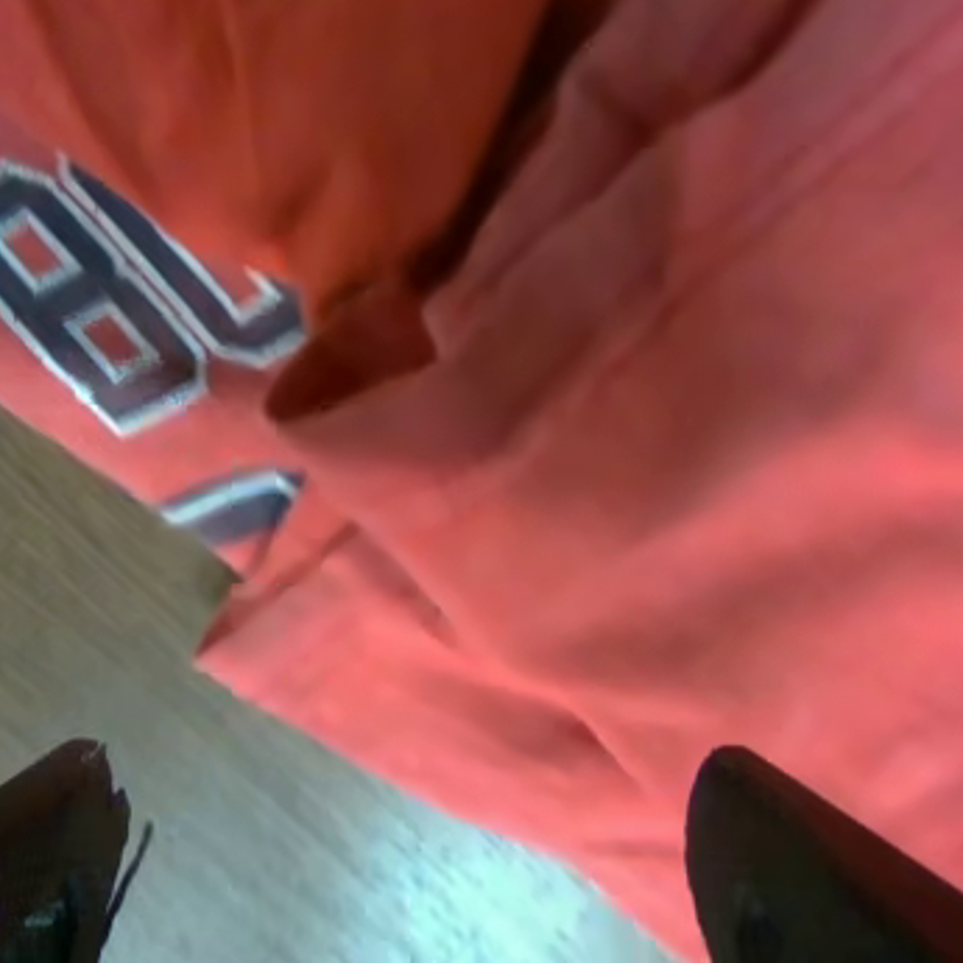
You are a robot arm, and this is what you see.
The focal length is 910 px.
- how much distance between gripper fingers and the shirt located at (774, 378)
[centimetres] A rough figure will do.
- 7 centimetres.
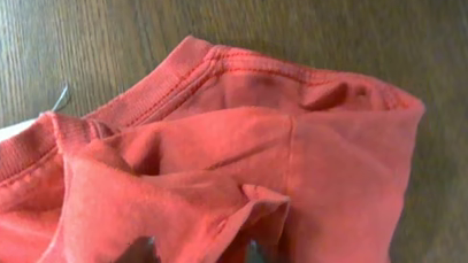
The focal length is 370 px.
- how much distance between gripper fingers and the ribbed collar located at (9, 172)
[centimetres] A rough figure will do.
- 9 centimetres.
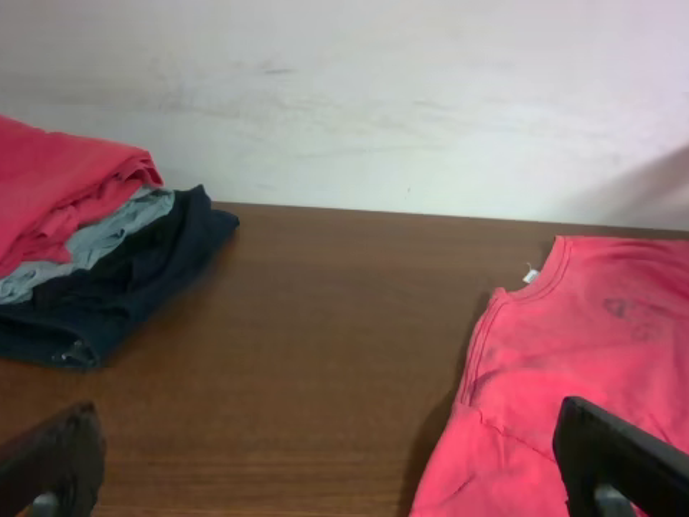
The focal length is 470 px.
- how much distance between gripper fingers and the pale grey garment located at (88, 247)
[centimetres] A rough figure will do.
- 37 centimetres.
